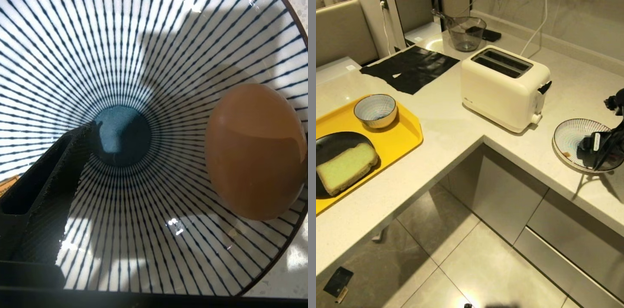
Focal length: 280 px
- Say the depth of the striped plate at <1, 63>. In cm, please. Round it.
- 13 centimeters.
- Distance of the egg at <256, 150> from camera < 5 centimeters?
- No.
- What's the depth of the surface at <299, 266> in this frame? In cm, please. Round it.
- 15 centimeters.
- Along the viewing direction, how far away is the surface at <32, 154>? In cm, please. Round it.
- 14 centimeters.
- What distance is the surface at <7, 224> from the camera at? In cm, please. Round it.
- 7 centimeters.
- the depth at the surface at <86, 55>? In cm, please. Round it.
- 14 centimeters.
